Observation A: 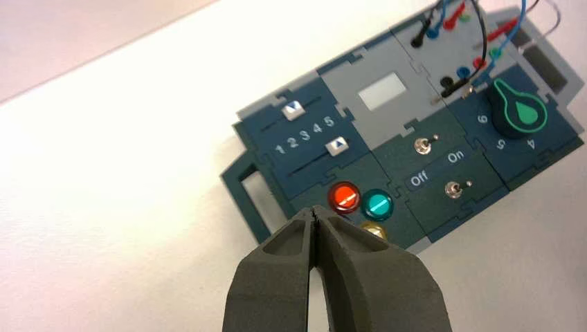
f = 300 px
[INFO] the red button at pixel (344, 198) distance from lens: 29.3 cm
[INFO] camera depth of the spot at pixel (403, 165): 30.8 cm
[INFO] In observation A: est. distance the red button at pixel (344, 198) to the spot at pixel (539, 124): 20.7 cm
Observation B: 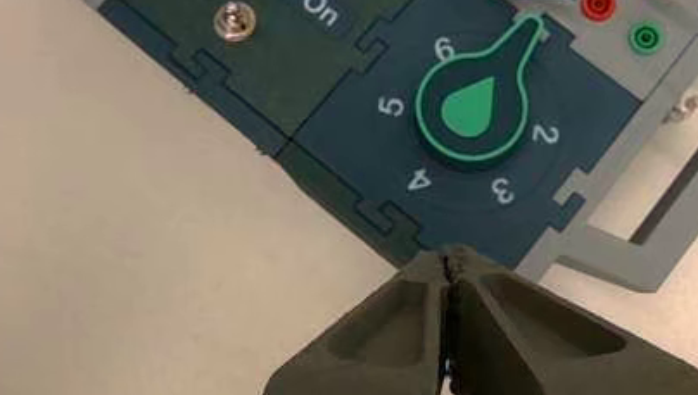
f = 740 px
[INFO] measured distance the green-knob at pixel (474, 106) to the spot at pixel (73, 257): 22.4 cm
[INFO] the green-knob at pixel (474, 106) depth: 26.6 cm
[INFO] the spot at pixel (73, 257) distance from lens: 37.9 cm
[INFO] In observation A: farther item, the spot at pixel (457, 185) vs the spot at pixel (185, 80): The spot at pixel (185, 80)
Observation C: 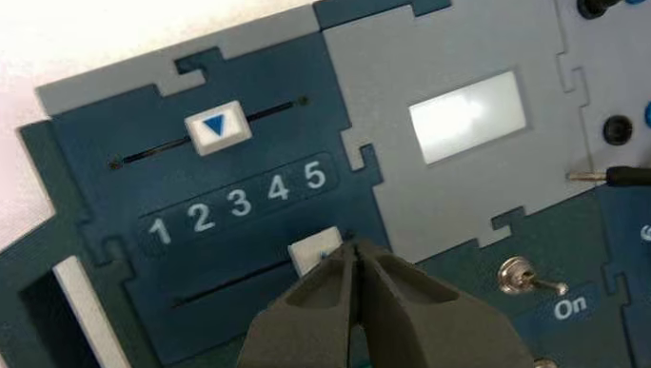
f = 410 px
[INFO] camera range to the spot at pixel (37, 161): 13.9 cm
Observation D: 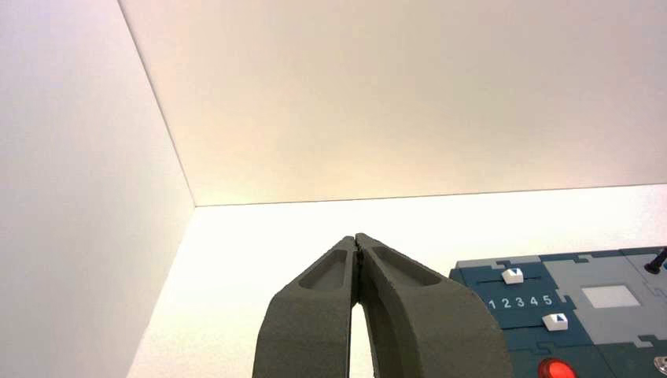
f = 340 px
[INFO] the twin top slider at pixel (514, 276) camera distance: 37.1 cm
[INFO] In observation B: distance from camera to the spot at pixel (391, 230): 28.3 cm
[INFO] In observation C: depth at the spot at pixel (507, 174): 17.5 cm
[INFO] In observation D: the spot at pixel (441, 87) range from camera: 49.1 cm
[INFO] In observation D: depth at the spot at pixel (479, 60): 46.8 cm
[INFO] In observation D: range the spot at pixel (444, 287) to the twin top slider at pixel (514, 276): 33.9 cm
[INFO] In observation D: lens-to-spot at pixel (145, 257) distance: 44.9 cm
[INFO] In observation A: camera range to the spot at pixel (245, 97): 40.8 cm
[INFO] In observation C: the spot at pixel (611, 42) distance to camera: 17.6 cm
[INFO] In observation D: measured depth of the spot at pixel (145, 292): 44.5 cm
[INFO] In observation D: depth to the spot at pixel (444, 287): 8.6 cm
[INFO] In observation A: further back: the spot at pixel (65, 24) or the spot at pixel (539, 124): The spot at pixel (65, 24)
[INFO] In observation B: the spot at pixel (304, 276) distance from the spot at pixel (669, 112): 18.6 cm
